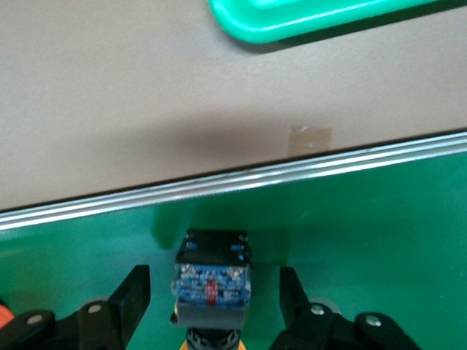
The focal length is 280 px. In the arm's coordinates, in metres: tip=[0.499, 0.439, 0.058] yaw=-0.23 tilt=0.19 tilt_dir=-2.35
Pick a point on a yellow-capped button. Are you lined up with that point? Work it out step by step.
Yellow-capped button: pixel (212, 280)
Going straight down, the gripper lands at: (216, 279)
Offset right in the picture: about 0.005 m
Offset up in the picture: about 0.027 m
Picture right, in the arm's axes = (cos(yaw), sin(yaw)) = (cos(-0.23), sin(-0.23)) = (0.974, -0.228)
Picture up, in the arm's axes = (-sin(yaw), cos(yaw)) = (0.228, 0.974)
Move = offset right * picture right + offset up * picture up = 0.005 * (0.974, -0.228) + 0.027 * (0.228, 0.974) = (0.011, 0.025) m
Goal = tip + move = (0.499, 0.439) + (0.011, 0.025) = (0.510, 0.464) m
Length of the move = sqrt(0.011^2 + 0.025^2) = 0.027 m
Lined up (within 0.02 m)? 0.027 >= 0.02, so no
